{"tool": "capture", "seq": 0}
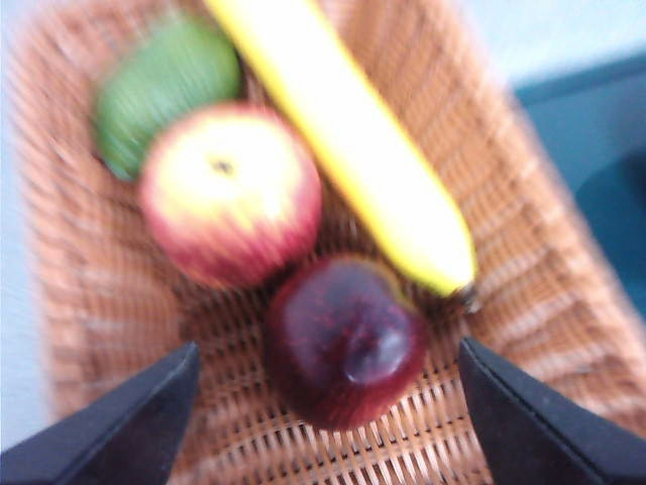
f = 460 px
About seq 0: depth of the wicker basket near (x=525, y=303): 7.2 in
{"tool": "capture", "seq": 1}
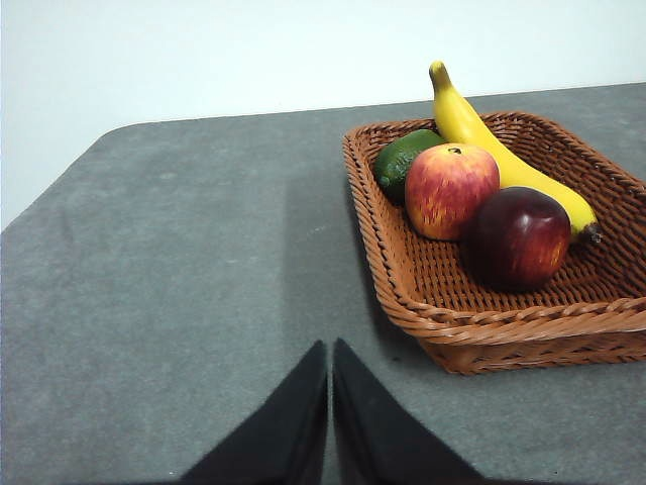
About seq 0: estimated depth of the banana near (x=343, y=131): 7.8 in
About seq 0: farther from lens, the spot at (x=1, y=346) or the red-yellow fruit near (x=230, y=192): the spot at (x=1, y=346)
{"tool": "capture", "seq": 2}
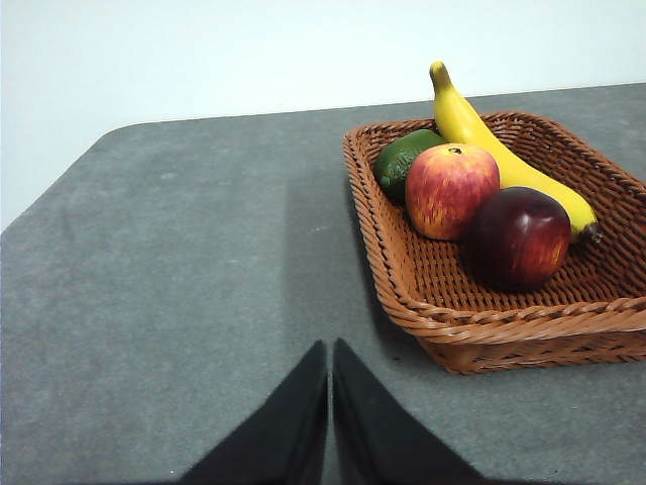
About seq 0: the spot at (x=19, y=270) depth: 9.3 in
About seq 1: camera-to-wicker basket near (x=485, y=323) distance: 8.3 in
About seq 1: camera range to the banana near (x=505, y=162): 14.5 in
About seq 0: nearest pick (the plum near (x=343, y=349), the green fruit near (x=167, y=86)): the plum
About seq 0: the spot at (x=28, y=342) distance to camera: 8.8 in
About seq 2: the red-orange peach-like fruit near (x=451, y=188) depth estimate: 12.6 in
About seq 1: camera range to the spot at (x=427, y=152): 13.5 in
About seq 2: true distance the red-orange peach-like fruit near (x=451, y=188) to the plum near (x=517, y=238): 2.5 in
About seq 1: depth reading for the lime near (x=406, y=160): 15.1 in
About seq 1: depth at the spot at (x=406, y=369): 10.5 in
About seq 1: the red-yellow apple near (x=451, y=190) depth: 12.6 in
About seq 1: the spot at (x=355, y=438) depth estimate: 3.3 in
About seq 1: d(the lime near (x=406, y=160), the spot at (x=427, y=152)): 1.6 in
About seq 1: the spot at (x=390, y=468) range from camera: 2.7 in
